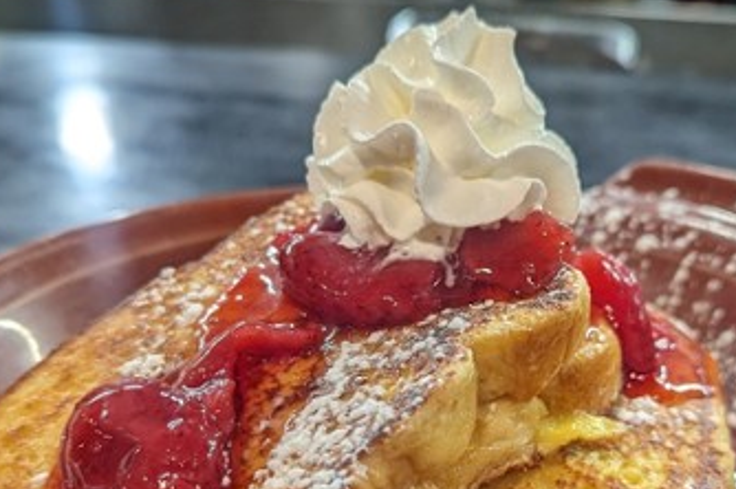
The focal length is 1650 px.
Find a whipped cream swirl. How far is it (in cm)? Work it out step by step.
Position in the image: (439, 142)
Edge pixels: (307, 170), (543, 120)
Size in pixels = √((543 − 307)² + (170 − 120)²) = 241 px
True size ≈ 5.0 cm
Depth = focal length × true size ÷ size in pixels = 1650 × 5.0 ÷ 241 = 34.2 cm
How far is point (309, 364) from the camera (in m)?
0.328
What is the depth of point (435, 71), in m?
0.347
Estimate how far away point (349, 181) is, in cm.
34.2
